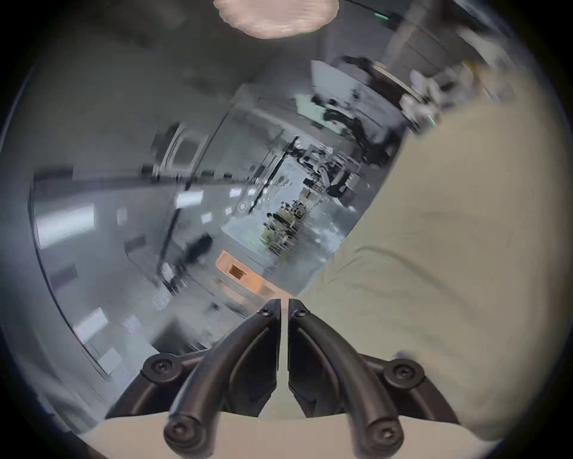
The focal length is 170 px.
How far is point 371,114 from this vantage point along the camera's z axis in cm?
246.8

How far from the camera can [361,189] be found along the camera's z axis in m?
2.777

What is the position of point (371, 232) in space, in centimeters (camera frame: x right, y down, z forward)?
(39.9, 1.2, 74.0)

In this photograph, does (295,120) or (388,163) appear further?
(295,120)

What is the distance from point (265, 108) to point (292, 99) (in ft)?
3.402

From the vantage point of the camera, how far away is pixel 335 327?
0.528m

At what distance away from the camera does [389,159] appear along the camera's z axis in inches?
82.50

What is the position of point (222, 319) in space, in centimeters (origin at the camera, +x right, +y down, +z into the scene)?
(-94.6, 132.0, 214.7)

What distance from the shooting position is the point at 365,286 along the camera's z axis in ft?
1.791

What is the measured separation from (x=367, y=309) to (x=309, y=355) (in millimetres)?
501

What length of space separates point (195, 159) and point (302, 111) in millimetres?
2965

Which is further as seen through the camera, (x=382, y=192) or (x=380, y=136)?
(x=380, y=136)

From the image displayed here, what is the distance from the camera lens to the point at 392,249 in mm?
521

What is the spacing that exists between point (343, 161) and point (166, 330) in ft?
26.279

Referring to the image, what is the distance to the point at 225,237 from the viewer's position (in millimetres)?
7104

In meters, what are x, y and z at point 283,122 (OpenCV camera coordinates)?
(-0.115, -3.819, 5.213)

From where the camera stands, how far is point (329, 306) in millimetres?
672

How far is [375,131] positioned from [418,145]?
10.319 feet

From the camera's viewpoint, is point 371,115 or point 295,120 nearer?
point 371,115

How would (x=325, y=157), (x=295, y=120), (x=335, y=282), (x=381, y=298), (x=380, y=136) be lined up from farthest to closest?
(x=295, y=120)
(x=325, y=157)
(x=380, y=136)
(x=335, y=282)
(x=381, y=298)

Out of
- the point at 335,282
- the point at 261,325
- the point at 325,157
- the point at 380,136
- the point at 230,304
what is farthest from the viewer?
the point at 230,304

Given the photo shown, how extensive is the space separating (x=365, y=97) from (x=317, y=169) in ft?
6.562

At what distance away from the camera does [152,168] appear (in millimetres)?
3216
